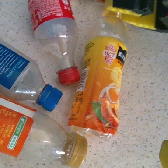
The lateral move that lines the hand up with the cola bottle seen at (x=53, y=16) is 3 centimeters to the left.
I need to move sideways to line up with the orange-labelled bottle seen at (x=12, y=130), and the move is 6 centimeters to the left.
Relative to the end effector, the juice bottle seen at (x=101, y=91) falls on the right.
